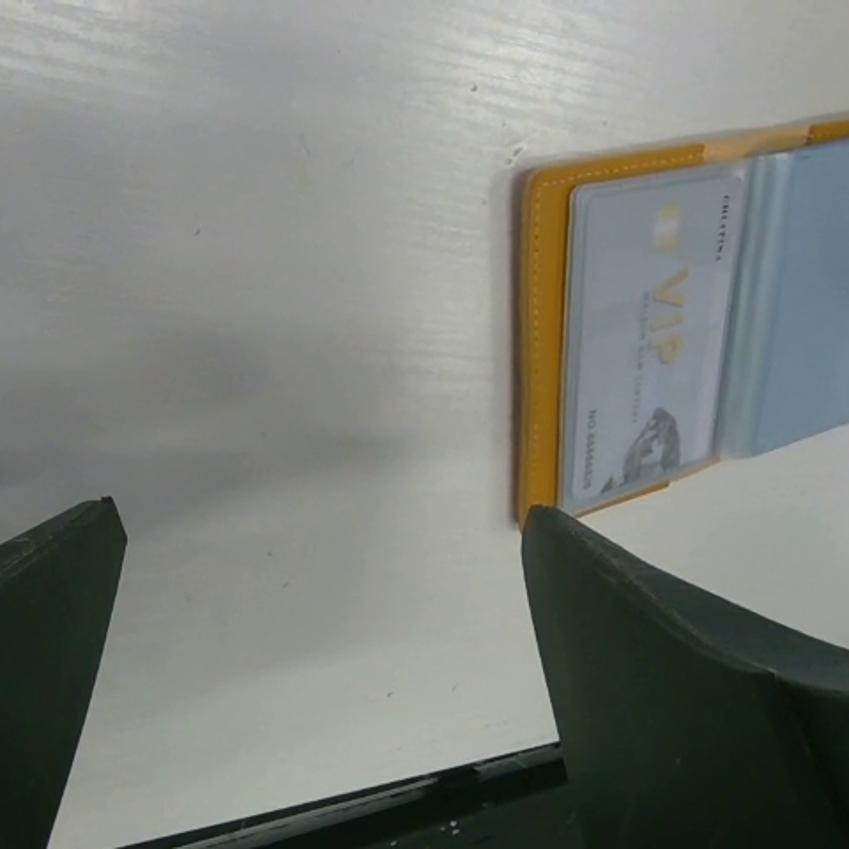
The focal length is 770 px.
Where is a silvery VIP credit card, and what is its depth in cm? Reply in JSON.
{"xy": [653, 255], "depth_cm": 20.1}
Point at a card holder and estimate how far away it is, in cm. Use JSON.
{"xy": [731, 257], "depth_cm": 21.4}
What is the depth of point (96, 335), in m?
0.16
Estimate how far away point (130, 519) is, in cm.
17.7
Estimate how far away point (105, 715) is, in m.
0.19
